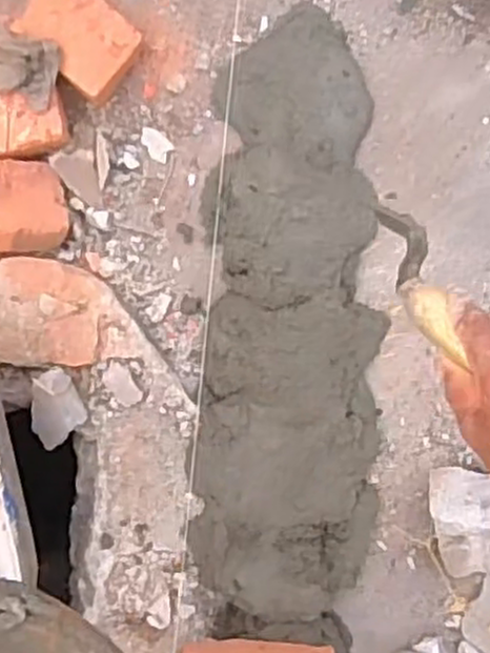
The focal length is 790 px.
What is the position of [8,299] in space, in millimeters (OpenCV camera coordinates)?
(-235, -26, 816)

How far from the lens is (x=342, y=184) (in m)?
0.828

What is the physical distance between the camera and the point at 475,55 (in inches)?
33.99

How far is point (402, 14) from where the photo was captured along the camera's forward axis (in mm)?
867

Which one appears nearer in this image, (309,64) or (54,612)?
(54,612)

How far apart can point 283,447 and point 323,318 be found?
0.141m

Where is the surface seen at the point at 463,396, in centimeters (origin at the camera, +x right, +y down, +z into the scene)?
(14.0, 4.5, 49.8)

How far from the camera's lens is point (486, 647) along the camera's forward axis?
33.48 inches

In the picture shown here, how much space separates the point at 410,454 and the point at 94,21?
1.820ft

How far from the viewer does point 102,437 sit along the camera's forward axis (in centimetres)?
84.6

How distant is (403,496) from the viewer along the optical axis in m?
0.864

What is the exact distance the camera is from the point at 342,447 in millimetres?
816

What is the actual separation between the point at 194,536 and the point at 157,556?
59 millimetres

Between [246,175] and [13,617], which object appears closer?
[13,617]

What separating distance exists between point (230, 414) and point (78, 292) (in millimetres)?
197

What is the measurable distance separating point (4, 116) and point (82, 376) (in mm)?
268

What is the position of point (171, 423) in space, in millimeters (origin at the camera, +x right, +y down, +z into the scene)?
(-78, 105, 853)

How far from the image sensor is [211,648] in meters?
0.790

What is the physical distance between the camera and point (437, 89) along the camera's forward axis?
865 mm

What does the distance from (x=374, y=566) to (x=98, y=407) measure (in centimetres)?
35.2
